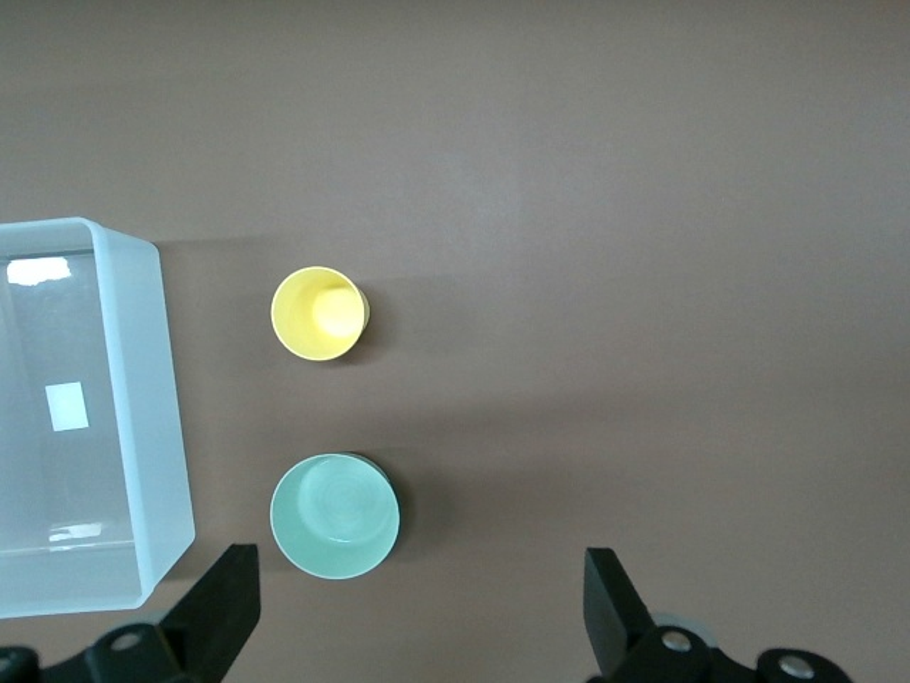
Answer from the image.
- Quick check: is the end effector to the right of the yellow cup? Reply YES or NO.
- YES
- As seen in the frame, should the mint-green bowl at (336, 518) be carried up or down to reach the yellow cup?
- up
- If the robot's other arm moved the mint-green bowl at (336, 518) into line with this gripper, toward which side of the image would it move it?
- right
